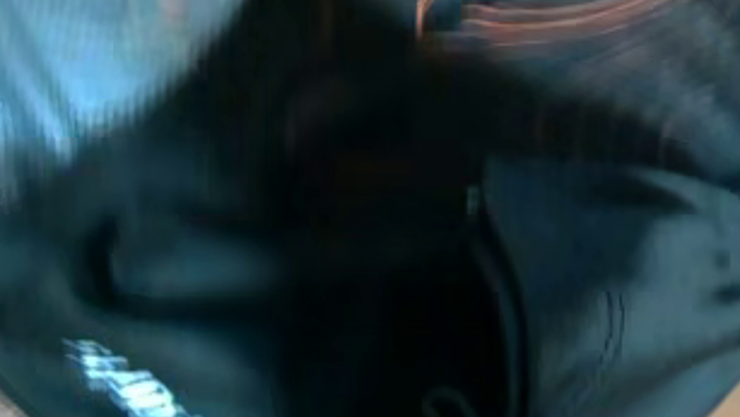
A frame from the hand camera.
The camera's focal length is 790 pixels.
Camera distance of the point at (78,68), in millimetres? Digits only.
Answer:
217
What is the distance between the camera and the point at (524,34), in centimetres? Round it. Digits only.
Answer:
26
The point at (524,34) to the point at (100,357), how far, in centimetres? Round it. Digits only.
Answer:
16
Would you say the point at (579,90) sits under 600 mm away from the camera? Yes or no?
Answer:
Yes.
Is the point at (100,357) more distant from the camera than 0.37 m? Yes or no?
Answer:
No.
